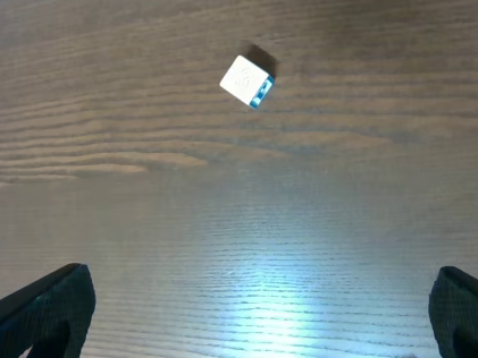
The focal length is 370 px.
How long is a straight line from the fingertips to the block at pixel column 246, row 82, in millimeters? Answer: Approximately 222 millimeters
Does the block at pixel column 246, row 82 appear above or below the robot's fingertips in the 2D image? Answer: Above
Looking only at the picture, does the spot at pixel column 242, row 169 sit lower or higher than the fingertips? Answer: Higher
